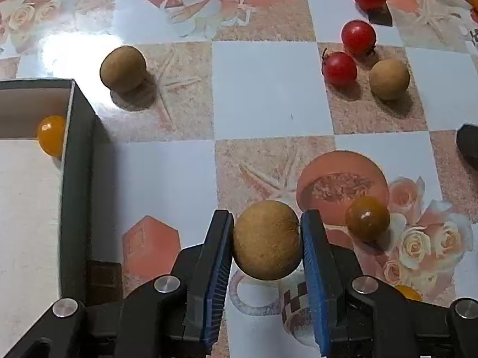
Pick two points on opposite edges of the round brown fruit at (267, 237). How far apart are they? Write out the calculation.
True size: about 2.7 cm
Edges: (267, 199), (267, 281)
Size in the image = 281 - 199 = 82 px
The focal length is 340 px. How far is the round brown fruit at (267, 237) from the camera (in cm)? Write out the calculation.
Distance = focal length * true size / size in the image = 340 * 2.7 / 82 = 11.2 cm
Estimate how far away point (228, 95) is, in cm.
18.9
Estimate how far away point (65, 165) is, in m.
0.127
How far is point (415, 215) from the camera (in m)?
0.179
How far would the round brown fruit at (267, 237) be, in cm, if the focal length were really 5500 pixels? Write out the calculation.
Distance = focal length * true size / size in the image = 5500 * 2.7 / 82 = 181.1 cm
